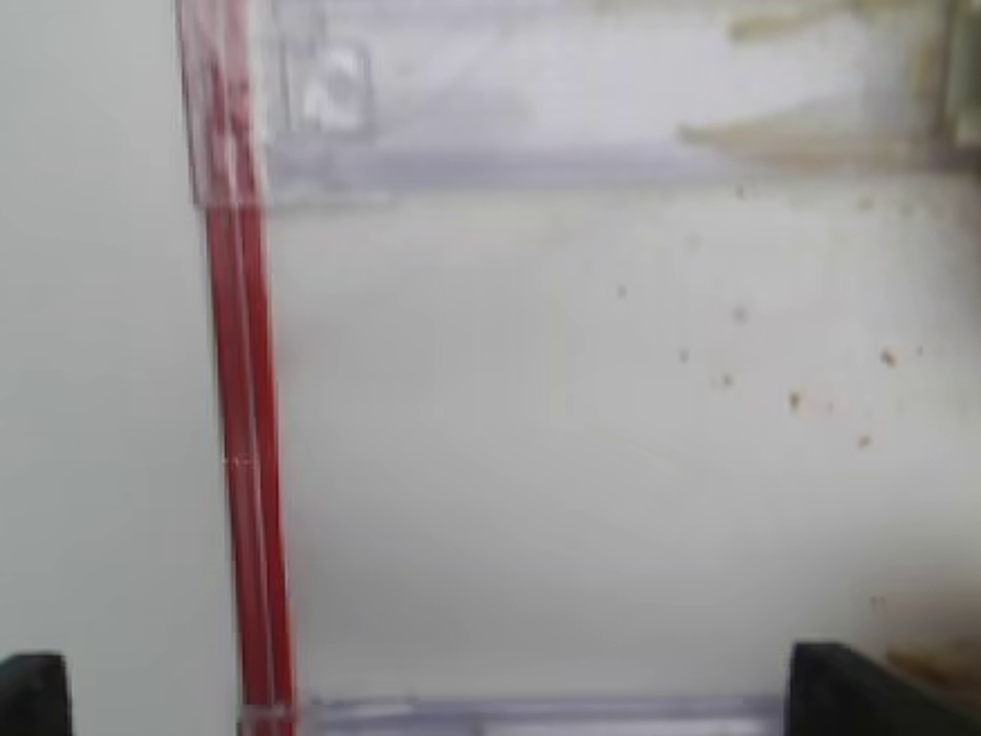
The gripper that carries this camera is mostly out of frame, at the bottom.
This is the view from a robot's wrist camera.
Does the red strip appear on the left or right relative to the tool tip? Left, that's it.
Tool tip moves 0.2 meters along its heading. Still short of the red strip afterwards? No.
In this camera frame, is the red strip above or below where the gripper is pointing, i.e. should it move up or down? It's up.
